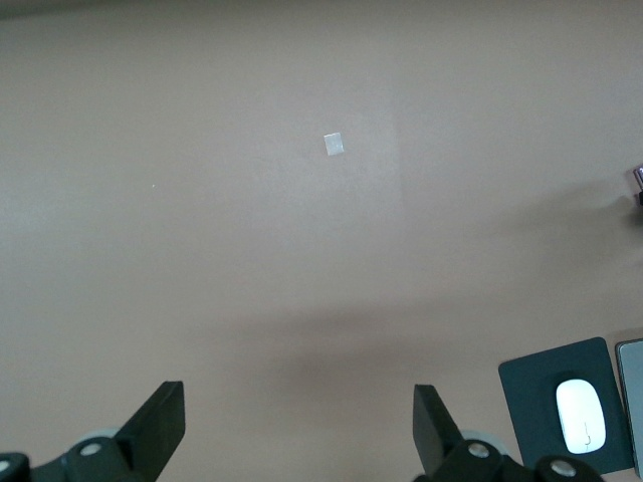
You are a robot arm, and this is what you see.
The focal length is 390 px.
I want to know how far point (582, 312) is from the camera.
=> about 0.569 m
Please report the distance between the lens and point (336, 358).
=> about 0.588 m
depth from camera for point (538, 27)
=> about 0.547 m
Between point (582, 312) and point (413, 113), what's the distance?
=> about 0.384 m
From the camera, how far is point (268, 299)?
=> about 0.588 m
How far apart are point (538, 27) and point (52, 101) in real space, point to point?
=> about 0.720 m
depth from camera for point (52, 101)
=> about 0.583 m
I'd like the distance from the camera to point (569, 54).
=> about 0.547 m
